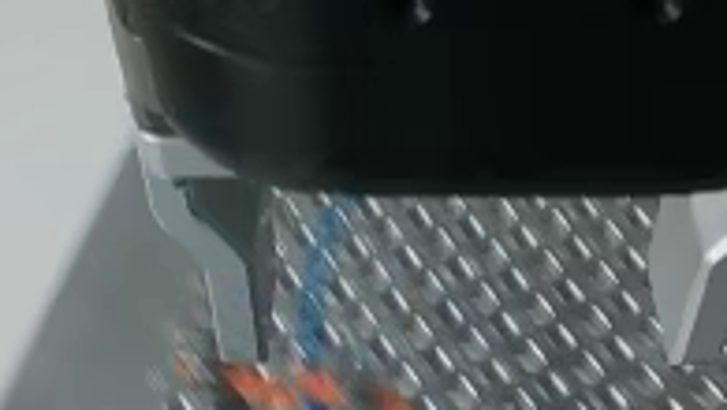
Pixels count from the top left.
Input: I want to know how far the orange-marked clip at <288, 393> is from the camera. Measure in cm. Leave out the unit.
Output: 38
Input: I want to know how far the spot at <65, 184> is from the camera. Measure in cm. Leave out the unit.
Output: 45
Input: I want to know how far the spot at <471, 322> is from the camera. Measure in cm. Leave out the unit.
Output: 40
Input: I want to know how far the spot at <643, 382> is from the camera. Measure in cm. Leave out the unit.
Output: 38
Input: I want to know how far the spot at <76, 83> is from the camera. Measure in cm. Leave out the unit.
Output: 49
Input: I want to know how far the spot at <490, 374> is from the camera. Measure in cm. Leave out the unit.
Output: 38
